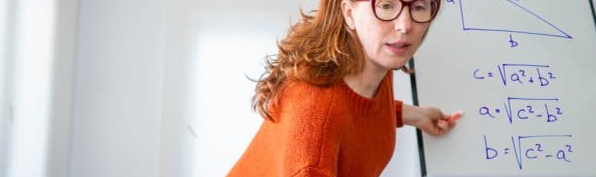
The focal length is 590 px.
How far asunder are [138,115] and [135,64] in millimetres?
295

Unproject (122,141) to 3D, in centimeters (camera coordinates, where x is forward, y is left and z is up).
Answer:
(344, 101, -31)

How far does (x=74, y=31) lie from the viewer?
3438 millimetres

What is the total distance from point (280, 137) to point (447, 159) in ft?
1.82

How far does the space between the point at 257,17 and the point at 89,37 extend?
98cm

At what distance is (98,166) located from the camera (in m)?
3.44

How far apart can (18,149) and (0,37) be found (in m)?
0.60

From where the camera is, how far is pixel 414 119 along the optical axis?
121 centimetres

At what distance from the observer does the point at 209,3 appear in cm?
349

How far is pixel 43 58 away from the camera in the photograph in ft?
10.1

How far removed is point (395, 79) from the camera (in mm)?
3112

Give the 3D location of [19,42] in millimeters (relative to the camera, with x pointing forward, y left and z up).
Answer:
(2725, 1261, 209)

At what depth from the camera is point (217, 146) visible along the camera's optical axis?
11.3ft

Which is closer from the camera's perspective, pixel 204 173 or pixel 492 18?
pixel 492 18

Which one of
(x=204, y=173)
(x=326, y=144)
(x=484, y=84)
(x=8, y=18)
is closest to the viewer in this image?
(x=326, y=144)

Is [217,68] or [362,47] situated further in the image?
[217,68]

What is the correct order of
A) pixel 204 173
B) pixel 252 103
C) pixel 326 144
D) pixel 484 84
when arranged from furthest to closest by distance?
pixel 204 173, pixel 484 84, pixel 252 103, pixel 326 144

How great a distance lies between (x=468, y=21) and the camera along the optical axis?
137cm

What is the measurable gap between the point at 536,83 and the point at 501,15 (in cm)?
18

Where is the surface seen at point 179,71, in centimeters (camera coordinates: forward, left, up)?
(348, 69, 10)

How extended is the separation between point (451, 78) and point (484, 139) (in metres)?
0.15

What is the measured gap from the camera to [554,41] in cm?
144
